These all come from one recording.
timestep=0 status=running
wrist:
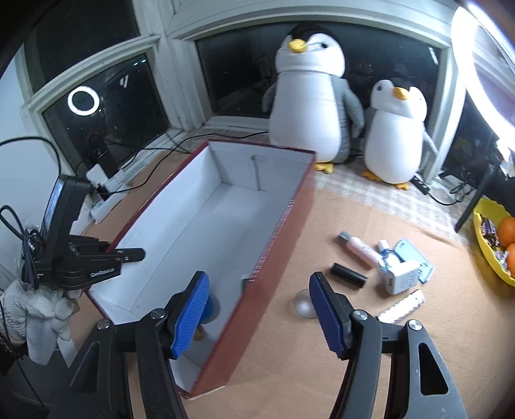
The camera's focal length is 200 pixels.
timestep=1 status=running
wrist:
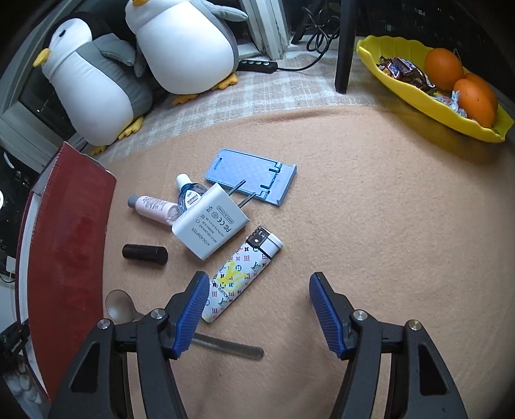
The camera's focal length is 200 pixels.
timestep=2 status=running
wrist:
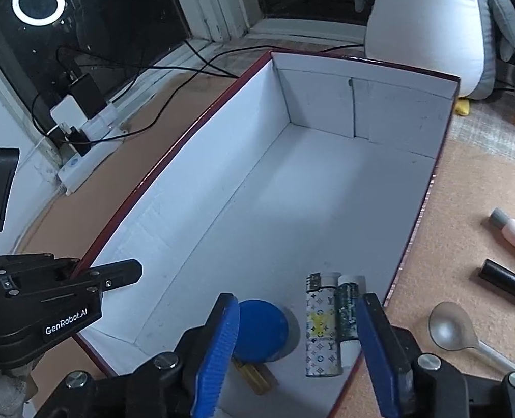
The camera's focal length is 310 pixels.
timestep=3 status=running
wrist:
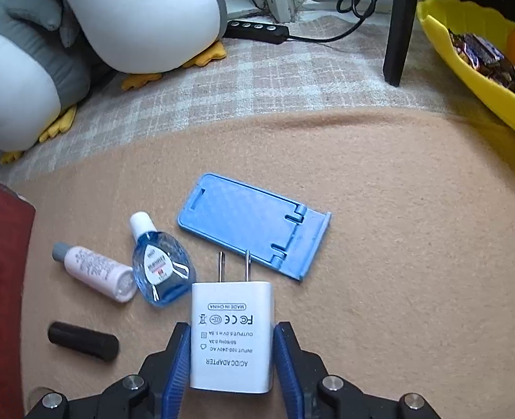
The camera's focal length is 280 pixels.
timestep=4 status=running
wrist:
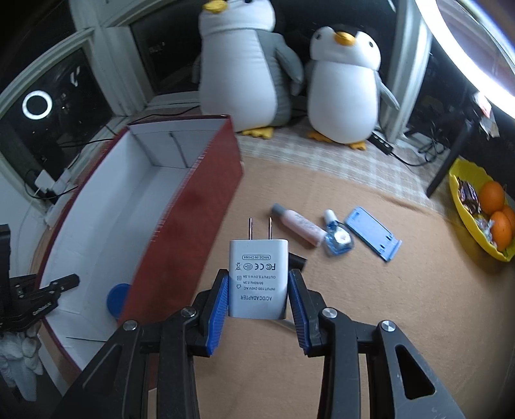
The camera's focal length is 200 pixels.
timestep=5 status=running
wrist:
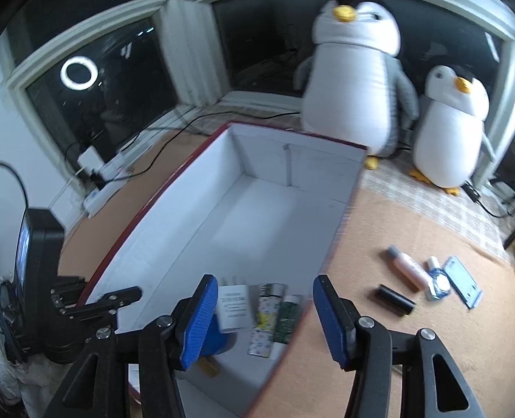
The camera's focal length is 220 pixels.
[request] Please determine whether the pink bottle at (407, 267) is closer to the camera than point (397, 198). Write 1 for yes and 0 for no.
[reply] 1
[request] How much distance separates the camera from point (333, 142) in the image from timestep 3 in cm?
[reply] Around 16.2 cm.
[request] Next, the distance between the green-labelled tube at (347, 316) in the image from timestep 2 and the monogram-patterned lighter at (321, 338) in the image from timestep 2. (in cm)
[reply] Around 2.5 cm.
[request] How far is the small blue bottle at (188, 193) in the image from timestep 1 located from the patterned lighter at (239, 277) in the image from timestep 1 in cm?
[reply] Around 8.3 cm.
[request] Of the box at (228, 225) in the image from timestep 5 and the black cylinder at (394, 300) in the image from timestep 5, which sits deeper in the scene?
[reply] The box.
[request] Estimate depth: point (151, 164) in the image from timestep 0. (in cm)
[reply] Around 50.8 cm.
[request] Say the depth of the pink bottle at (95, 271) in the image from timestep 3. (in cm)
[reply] Around 13.0 cm.
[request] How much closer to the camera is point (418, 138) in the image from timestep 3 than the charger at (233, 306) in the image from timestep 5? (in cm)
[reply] 5.2 cm.
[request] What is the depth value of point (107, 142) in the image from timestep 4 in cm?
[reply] Around 42.3 cm.
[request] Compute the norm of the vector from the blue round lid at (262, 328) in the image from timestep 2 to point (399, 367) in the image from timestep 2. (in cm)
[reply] Around 16.1 cm.
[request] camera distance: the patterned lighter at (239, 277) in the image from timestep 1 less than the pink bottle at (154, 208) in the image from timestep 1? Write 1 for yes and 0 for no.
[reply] 1
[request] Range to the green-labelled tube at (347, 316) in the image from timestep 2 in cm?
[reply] Around 21.2 cm.
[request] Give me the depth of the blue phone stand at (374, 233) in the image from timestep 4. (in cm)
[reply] Around 22.3 cm.
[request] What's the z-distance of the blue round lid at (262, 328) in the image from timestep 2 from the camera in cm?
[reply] Around 21.9 cm.
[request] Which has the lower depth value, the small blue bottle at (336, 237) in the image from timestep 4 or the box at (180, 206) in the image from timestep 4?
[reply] The box.
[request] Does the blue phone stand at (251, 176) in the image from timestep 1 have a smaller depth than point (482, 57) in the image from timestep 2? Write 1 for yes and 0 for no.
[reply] 1
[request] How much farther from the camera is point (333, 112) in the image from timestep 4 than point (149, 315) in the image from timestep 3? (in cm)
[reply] 12.2 cm.
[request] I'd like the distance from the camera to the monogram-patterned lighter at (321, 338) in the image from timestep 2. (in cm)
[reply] Around 21.2 cm.
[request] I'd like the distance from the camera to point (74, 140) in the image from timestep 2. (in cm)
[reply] Around 41.4 cm.
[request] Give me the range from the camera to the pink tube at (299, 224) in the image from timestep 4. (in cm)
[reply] Around 22.3 cm.
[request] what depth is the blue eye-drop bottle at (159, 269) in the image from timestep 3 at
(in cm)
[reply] Around 12.7 cm.
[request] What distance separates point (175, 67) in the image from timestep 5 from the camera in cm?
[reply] Around 48.2 cm.
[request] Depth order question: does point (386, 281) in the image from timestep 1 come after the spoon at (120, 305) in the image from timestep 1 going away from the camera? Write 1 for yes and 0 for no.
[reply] 0
